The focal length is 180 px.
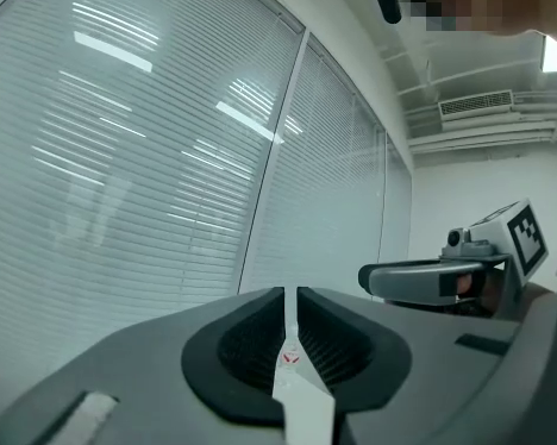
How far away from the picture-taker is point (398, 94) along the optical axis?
1.669 m

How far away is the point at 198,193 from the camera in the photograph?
46.6 centimetres

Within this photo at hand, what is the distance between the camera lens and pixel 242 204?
55.4 cm

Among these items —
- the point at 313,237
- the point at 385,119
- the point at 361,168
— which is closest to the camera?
the point at 313,237

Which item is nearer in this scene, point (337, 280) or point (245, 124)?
point (245, 124)

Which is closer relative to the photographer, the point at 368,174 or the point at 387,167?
the point at 368,174

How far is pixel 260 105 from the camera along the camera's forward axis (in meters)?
0.552

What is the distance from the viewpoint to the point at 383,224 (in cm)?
131.3

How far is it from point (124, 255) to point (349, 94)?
1.405 meters

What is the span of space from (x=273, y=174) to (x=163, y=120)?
36.1cm

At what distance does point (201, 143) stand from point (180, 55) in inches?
11.38

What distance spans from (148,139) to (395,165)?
197.0 centimetres

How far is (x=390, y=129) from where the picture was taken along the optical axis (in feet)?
4.748

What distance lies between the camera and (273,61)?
0.563m

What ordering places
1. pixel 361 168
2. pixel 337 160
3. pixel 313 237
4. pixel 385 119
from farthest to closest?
pixel 385 119
pixel 361 168
pixel 337 160
pixel 313 237

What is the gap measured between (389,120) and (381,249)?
1274 mm

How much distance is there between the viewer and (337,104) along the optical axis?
87.8cm

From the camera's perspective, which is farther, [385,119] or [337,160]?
[385,119]

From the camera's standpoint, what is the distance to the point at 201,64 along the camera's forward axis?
40.4 cm

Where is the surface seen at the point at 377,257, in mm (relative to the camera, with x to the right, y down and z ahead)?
(747, 280, 1253)

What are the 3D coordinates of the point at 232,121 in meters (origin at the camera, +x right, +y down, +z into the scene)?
(-0.146, -0.311, 0.500)

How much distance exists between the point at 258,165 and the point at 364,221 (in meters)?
0.826

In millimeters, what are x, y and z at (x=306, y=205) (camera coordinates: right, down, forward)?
(116, -71, 734)
